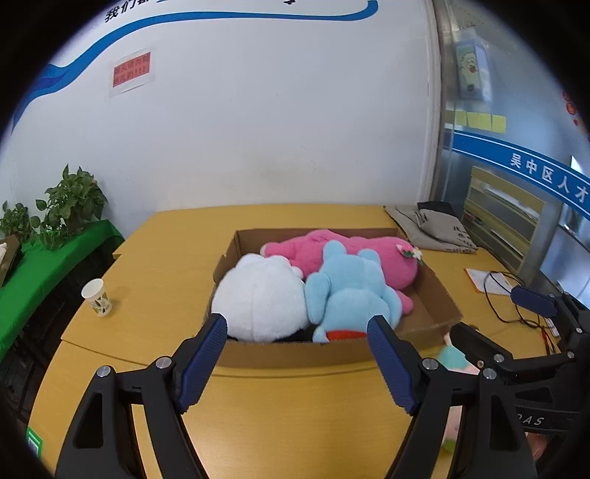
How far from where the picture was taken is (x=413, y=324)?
0.404 m

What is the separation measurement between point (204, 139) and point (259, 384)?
35.62 inches

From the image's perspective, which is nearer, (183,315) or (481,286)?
(183,315)

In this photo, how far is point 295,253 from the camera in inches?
19.91

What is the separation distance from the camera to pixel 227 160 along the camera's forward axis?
2.835 feet

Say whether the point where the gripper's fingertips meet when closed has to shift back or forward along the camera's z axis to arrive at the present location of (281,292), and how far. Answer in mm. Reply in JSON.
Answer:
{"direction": "forward", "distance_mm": 193}

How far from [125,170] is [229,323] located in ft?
3.346

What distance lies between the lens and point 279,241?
1.919 ft

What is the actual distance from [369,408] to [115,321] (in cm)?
53.9

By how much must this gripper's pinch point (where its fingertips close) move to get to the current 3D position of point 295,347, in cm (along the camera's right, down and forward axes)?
(-0.1, 9.1, 16.1)

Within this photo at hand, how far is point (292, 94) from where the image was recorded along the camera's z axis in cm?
73.9

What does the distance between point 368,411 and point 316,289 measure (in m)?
0.212

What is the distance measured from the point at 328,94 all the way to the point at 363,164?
346 millimetres

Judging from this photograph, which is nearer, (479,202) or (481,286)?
(481,286)

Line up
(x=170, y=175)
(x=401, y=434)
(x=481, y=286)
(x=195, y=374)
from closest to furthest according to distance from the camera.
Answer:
(x=195, y=374) → (x=401, y=434) → (x=481, y=286) → (x=170, y=175)

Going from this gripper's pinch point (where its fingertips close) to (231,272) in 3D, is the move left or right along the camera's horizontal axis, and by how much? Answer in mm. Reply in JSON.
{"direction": "left", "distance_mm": 102}

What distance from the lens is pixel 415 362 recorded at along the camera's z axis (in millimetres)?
75

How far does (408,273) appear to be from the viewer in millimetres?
439

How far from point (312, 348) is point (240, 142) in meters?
0.835

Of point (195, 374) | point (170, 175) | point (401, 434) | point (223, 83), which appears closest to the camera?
point (195, 374)

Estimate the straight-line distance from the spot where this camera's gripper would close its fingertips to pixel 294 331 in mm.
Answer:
208

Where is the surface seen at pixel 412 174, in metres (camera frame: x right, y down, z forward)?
(0.561, -0.388, 0.943)

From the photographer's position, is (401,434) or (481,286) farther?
(481,286)

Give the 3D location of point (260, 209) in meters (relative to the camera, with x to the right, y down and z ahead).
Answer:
(-0.150, -0.192, 0.931)

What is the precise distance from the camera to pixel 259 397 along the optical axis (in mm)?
289

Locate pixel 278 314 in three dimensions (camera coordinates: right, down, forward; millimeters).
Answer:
(-25, 84, 312)

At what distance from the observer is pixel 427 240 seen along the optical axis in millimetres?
671
